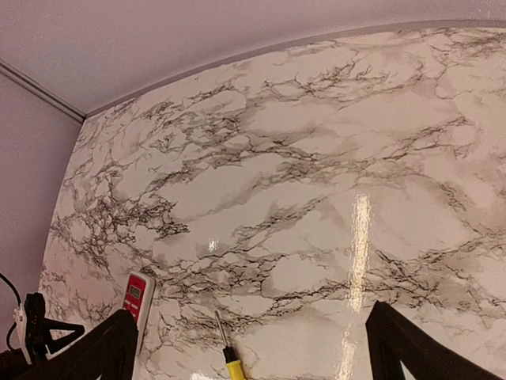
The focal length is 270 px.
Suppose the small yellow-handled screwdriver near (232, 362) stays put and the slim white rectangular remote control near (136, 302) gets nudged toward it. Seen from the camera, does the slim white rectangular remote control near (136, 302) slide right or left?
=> right
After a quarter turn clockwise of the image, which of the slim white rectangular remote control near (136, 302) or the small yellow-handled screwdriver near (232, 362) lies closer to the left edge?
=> the small yellow-handled screwdriver
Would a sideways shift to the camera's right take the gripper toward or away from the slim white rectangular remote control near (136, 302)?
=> away from
